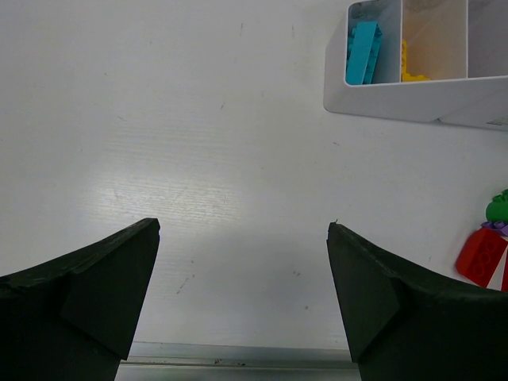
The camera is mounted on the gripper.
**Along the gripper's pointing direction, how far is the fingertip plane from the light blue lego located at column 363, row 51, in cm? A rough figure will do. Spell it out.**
twenty-two centimetres

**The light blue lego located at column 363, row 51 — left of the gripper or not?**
no

